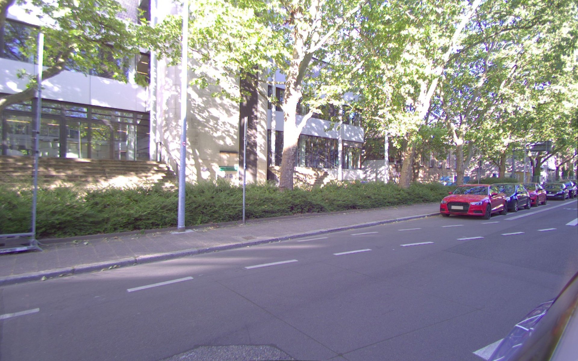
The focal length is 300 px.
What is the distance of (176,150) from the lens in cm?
1651

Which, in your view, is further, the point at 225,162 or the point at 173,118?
the point at 225,162

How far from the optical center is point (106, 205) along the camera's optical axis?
7.98 metres

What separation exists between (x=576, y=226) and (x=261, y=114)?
15.8m

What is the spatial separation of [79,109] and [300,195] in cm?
1904

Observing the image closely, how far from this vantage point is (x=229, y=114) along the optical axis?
18.1 m

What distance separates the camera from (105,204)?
25.1ft

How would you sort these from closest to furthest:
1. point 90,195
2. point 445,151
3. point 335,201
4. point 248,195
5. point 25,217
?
point 25,217 → point 90,195 → point 248,195 → point 335,201 → point 445,151

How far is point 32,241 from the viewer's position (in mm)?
5891

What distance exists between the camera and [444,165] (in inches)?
2154

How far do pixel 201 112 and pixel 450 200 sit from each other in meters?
13.3

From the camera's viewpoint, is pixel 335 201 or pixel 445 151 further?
pixel 445 151

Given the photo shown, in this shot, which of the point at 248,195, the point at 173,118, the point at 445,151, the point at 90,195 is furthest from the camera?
the point at 445,151

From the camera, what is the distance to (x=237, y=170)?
60.7 ft

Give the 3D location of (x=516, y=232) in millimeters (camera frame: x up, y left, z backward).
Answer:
(-1532, -6639, -8569)

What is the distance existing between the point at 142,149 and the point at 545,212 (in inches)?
953

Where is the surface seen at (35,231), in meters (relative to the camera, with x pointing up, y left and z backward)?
(-1.03, 4.91, -5.89)

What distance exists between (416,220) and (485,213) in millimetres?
3005

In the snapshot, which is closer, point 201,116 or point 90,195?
point 90,195

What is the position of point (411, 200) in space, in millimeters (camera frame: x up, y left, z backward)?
(-1205, -6895, -16249)

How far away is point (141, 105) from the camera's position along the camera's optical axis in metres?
19.4

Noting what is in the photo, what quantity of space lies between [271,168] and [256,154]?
81.9 inches

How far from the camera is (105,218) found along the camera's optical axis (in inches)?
296
